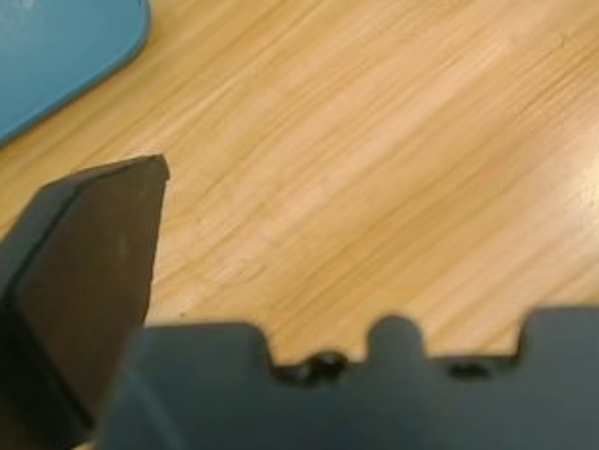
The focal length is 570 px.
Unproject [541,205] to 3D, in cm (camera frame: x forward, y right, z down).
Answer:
(29.4, 13.0, -1.0)

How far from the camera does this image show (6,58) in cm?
37.6

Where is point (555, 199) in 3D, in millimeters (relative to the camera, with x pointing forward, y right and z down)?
(293, 138, -13)

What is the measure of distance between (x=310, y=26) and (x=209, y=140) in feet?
0.292

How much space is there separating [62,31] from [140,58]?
0.052 metres

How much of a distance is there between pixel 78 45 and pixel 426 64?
0.210 meters

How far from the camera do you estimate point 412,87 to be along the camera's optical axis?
31.8cm

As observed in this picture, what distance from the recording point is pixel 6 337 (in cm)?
8.1

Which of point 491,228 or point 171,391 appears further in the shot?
point 491,228

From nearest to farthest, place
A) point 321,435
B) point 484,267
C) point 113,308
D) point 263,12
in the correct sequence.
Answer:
1. point 321,435
2. point 113,308
3. point 484,267
4. point 263,12

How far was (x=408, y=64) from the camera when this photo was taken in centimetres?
31.9

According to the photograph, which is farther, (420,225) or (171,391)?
(420,225)

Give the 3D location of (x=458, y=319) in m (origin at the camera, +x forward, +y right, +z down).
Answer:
(0.300, 0.085, 0.051)

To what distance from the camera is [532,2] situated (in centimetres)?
30.5

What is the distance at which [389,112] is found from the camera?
1.048 feet

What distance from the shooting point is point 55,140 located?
36.5 centimetres

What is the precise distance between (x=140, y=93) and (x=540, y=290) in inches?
10.09

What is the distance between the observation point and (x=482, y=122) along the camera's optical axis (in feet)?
1.005

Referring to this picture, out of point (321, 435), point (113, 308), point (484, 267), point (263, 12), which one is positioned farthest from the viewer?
point (263, 12)

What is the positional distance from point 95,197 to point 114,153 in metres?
0.269

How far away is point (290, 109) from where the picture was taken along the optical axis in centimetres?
33.3

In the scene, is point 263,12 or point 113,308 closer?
point 113,308

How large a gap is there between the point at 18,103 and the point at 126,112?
6.7cm
